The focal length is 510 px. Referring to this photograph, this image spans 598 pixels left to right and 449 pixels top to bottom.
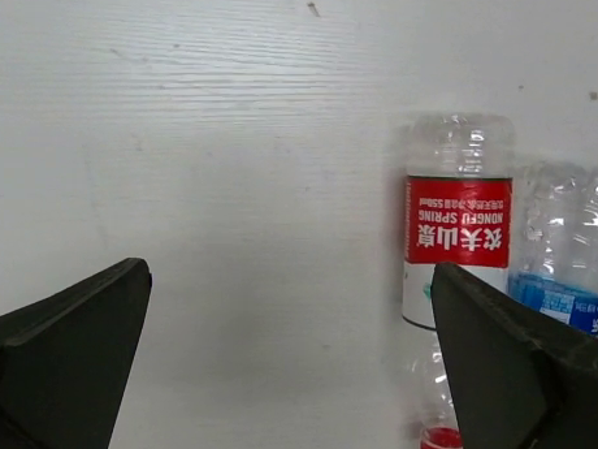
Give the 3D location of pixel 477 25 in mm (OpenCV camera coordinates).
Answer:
(117, -130, 329)

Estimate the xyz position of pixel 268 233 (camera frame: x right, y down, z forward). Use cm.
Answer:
(-2.0, 0.6, 33.1)

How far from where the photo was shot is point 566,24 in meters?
0.336

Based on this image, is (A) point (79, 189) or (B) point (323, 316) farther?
(B) point (323, 316)

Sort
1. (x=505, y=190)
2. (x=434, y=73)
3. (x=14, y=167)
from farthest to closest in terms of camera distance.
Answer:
(x=434, y=73) → (x=14, y=167) → (x=505, y=190)

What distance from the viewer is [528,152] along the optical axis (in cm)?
34.5

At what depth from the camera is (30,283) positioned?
12.49 inches

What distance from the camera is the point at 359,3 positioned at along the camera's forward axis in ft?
1.043

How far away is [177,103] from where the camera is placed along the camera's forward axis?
0.313 meters

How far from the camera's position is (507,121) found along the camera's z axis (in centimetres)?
28.8

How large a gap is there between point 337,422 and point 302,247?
0.413ft

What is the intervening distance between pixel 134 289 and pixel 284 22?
22.8cm

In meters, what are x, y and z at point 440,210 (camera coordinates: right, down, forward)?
(0.080, -0.008, 0.289)

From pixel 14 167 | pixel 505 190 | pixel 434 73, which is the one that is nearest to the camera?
pixel 505 190

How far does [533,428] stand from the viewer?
0.084 m

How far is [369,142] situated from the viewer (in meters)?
0.331

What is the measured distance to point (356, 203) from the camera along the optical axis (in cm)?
33.5

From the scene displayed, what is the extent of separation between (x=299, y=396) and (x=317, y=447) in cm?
4.0

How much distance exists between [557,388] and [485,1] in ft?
1.032

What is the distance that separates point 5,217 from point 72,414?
24.8 cm

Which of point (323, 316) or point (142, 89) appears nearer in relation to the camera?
point (142, 89)

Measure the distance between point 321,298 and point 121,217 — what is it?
138 mm

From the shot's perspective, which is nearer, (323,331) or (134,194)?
(134,194)
